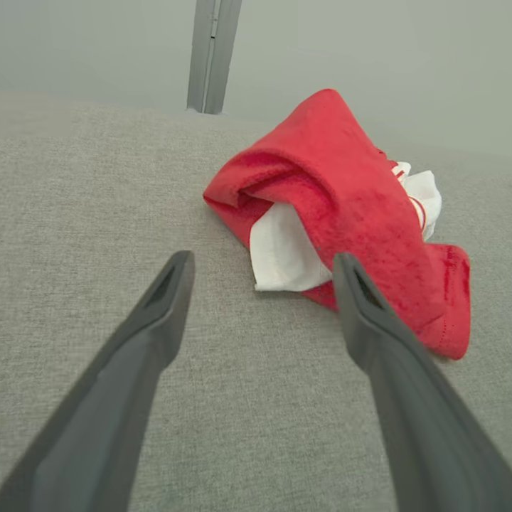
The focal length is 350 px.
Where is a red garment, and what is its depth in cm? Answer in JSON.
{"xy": [313, 166], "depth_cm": 19.0}
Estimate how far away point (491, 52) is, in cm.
76.3
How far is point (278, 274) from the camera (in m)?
0.22
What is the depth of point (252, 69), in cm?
69.6
